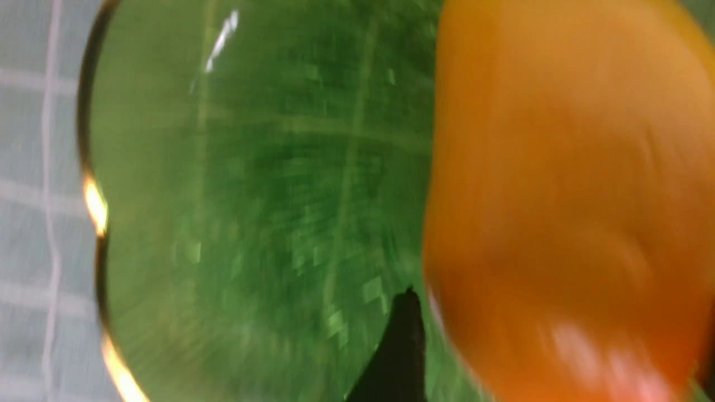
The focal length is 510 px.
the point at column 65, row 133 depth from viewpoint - 16.2 cm.
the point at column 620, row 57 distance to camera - 11.7 cm.
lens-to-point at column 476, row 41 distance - 12.2 cm.
